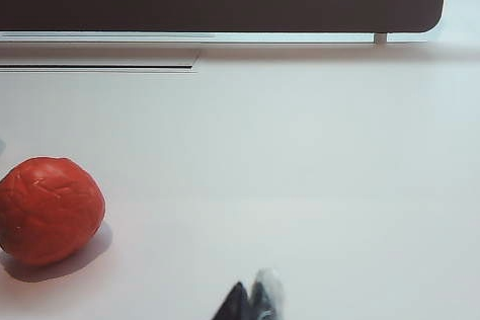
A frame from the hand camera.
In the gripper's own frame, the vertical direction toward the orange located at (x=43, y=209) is down.
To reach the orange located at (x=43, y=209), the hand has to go left.
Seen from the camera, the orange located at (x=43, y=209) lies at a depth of 12.0 in.
